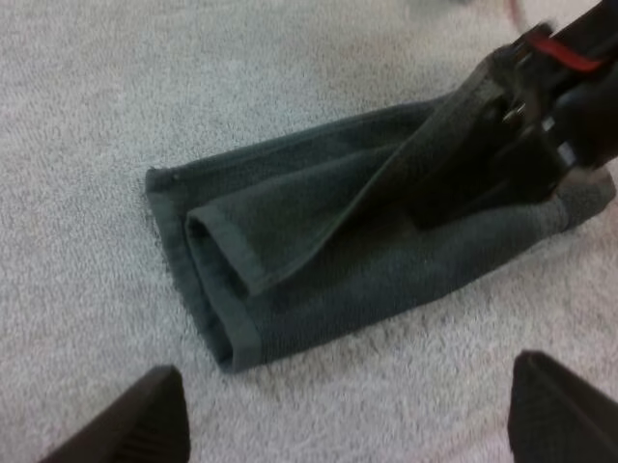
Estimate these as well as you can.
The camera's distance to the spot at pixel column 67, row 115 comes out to 0.304 metres.
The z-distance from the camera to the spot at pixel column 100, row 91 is 0.316 metres.
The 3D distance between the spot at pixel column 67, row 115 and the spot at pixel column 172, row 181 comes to 0.062 metres.
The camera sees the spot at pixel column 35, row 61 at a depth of 0.309 metres.
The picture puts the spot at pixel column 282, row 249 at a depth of 0.317 metres.
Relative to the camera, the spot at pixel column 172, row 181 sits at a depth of 0.315 metres.
